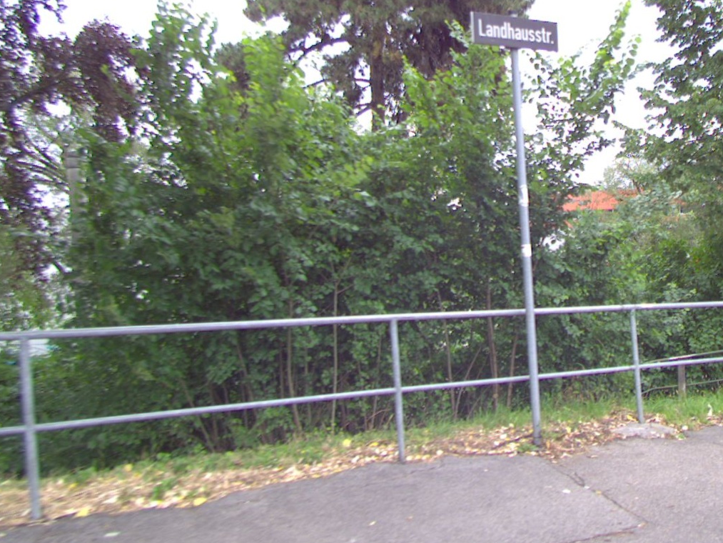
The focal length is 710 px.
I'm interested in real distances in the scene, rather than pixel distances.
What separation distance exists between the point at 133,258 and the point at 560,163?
12.4ft

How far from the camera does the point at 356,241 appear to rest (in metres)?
7.20

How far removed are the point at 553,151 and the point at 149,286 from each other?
3777 millimetres

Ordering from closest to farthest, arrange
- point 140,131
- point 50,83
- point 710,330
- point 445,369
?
point 140,131 < point 445,369 < point 50,83 < point 710,330

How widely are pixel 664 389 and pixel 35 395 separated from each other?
9.00 m

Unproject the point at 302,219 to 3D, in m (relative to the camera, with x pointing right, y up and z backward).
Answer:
(-0.45, 0.40, -5.79)

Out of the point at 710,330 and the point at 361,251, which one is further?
the point at 710,330

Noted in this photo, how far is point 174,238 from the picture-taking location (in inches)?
218

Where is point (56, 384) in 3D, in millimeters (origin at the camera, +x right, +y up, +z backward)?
(-3177, -1140, -8046)

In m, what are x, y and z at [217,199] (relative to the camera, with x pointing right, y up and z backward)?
(-1.21, 0.59, -6.28)

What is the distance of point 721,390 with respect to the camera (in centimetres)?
1098

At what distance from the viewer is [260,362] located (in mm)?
7725

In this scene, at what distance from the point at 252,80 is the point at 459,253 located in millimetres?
3285

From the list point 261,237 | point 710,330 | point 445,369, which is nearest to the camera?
point 261,237

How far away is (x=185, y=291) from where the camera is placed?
5.90 meters

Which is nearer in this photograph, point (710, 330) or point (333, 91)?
point (333, 91)

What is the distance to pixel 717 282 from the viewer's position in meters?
11.2

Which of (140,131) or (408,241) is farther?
(140,131)

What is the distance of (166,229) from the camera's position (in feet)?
20.6

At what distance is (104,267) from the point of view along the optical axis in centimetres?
531

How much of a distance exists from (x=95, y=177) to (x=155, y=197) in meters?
0.50

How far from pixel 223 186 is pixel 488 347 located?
2.91 m

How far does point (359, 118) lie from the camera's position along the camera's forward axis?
648cm
